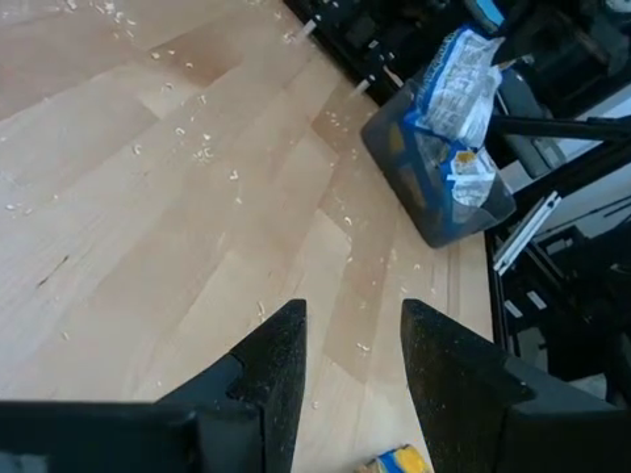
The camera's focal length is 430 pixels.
The camera depth at the surface at (389, 327) is 37.6 centimeters.
The range from the camera to the surface at (288, 377) is 7.6 centimeters.
The z-distance from the camera to the surface at (341, 423) is 28.4 centimeters.
